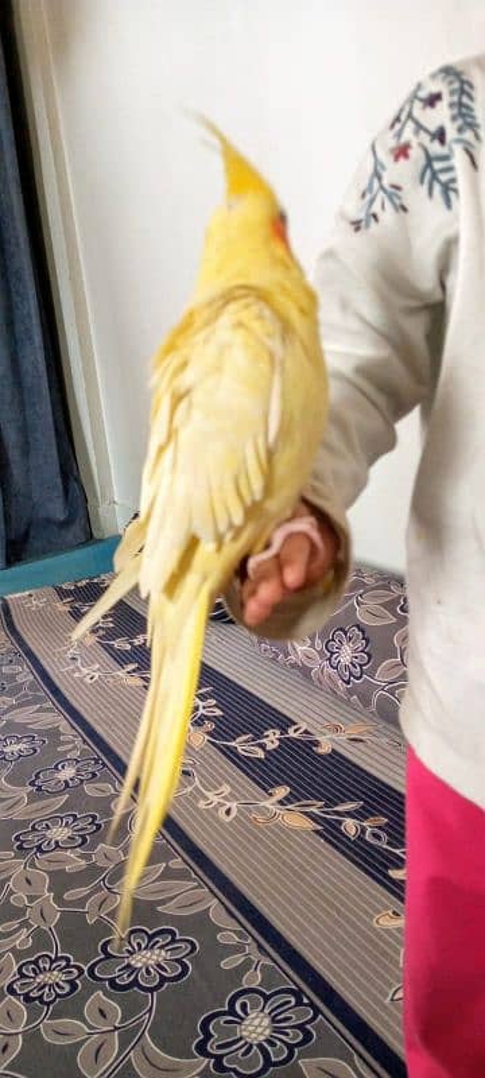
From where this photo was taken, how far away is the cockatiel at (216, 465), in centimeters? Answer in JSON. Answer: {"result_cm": 57.2}
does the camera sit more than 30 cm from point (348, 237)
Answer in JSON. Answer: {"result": true}
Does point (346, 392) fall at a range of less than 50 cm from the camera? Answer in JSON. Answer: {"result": false}
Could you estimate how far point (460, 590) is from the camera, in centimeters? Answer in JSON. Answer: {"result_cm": 63.8}
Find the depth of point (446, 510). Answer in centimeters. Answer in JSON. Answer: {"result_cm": 63.8}
